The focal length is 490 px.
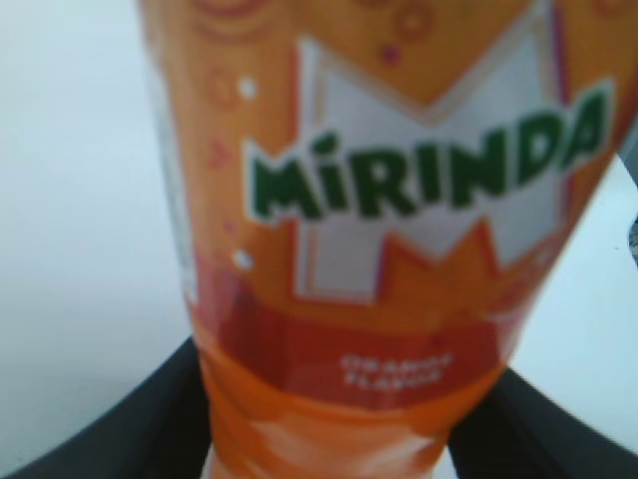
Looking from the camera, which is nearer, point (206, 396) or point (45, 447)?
point (206, 396)

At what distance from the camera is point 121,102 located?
32.1cm

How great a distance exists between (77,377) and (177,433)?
4.18 inches

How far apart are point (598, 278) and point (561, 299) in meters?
0.03

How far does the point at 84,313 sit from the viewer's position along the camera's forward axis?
0.648ft

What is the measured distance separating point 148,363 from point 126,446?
117 mm

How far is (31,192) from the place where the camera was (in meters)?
0.25

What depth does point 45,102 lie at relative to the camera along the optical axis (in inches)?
12.40

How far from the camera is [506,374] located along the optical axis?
0.10m

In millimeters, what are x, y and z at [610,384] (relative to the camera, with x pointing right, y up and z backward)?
(116, -64, -197)

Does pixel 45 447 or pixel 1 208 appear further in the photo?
pixel 1 208

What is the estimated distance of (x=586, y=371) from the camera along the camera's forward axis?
0.20 metres

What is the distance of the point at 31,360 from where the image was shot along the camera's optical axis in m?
0.18

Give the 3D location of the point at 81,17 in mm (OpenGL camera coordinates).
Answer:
(-200, 173, -416)

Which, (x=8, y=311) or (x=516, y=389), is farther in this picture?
(x=8, y=311)

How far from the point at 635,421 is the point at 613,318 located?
48 mm

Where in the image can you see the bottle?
(399,249)

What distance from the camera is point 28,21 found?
0.40 metres
